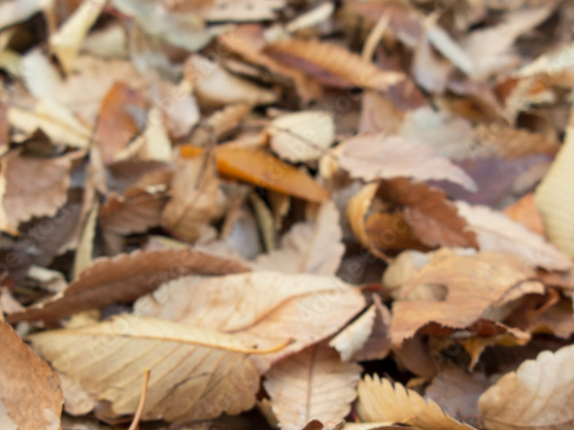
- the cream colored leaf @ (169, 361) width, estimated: 2.6 cm
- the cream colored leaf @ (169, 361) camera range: 15.4 cm
